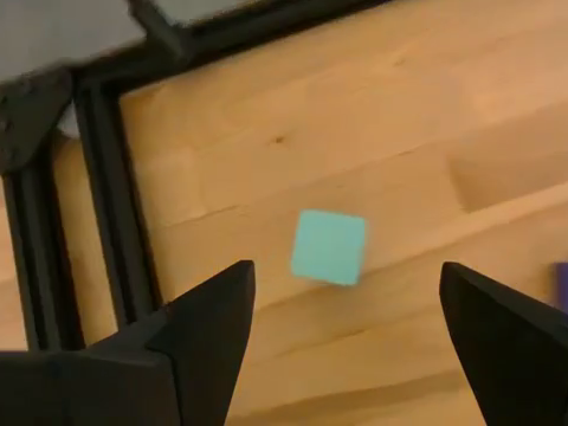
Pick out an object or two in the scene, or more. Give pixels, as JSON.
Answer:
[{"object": "mint-green cube", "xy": [327, 246]}]

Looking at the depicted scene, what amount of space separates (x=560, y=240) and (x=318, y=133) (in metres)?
0.163

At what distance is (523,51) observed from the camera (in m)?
0.242

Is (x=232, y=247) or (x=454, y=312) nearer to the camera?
(x=454, y=312)

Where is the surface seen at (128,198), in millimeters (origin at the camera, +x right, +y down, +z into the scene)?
(-95, -9, 242)

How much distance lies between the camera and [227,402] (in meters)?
0.091

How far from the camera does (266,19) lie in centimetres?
25.2

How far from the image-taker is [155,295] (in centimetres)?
23.6

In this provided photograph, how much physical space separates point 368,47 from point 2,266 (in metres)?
0.273

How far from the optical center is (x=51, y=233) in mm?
247

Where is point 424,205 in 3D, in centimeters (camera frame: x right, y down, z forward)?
(8.8, -0.5, 23.3)

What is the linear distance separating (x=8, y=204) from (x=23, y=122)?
53 millimetres

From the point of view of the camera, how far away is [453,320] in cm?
9.4

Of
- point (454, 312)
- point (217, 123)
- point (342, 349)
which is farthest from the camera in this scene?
point (217, 123)

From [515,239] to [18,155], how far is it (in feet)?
1.024

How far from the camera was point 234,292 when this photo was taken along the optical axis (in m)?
0.091

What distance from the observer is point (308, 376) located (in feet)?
0.733

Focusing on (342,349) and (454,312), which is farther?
(342,349)
